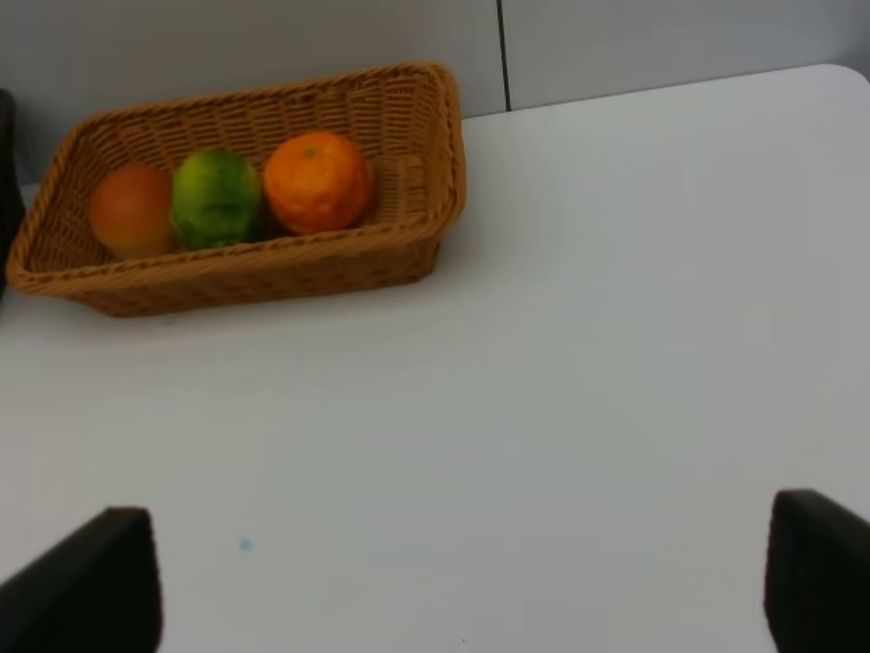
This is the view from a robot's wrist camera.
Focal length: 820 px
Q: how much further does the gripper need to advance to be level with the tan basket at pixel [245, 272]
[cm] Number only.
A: 38.6
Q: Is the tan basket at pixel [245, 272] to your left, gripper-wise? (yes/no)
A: Yes.
